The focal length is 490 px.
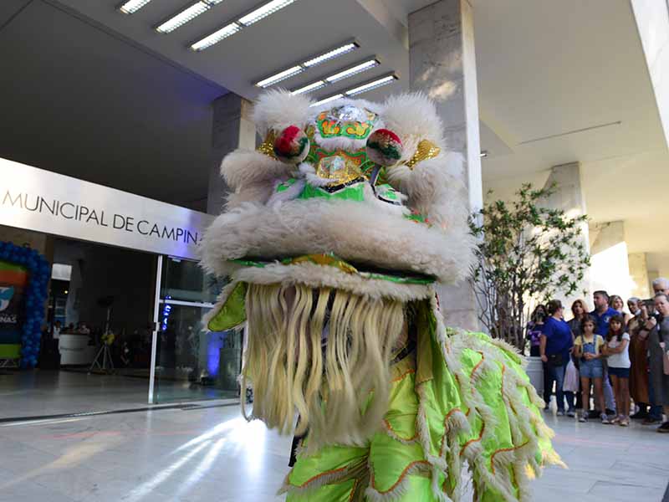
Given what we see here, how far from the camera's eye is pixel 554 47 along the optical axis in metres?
7.68

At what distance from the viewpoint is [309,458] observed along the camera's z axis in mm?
1303

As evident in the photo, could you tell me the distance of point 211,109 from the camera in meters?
9.83

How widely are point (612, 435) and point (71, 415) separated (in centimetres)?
610

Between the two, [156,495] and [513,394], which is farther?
[156,495]

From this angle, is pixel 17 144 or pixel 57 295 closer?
pixel 17 144

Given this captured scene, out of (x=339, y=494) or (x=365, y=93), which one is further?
(x=365, y=93)

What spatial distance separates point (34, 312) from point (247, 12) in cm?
1122

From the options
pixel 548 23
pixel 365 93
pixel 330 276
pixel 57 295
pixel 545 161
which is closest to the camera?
pixel 330 276

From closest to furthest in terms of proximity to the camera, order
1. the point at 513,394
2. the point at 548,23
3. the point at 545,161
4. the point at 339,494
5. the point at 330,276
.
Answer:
the point at 330,276
the point at 339,494
the point at 513,394
the point at 548,23
the point at 545,161

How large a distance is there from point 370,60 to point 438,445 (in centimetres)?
732

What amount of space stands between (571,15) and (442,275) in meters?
7.40

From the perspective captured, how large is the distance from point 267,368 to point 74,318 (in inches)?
955

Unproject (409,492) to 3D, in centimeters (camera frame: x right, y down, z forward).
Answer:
(17, 55, 112)

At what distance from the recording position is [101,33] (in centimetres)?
763

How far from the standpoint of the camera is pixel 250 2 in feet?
21.9

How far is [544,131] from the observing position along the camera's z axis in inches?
418

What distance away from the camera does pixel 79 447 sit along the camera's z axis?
415 cm

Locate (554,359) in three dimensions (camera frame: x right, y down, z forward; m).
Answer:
(3.07, 1.51, 6.89)

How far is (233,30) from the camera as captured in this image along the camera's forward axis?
7242mm

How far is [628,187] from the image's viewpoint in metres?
14.2

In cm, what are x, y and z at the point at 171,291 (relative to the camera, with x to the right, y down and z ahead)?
(-244, 61, 740)

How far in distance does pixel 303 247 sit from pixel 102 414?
6.03m
